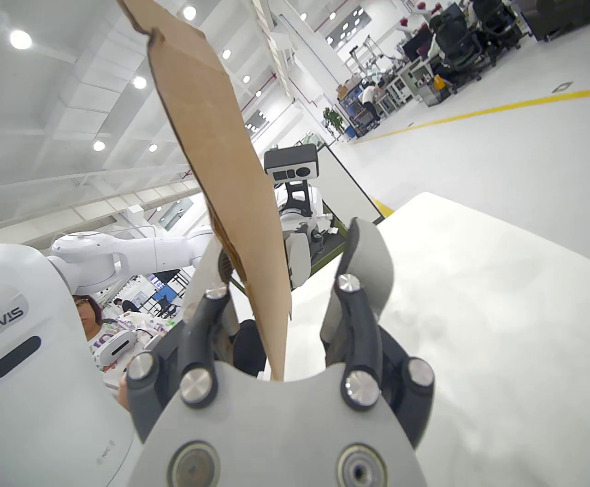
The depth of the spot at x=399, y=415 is 0.06 meters.
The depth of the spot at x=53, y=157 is 3.92 meters.
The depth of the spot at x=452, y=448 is 0.20 meters.
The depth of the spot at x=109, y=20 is 3.04 meters.
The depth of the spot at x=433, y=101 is 2.96 meters.
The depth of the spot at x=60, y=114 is 3.57 meters.
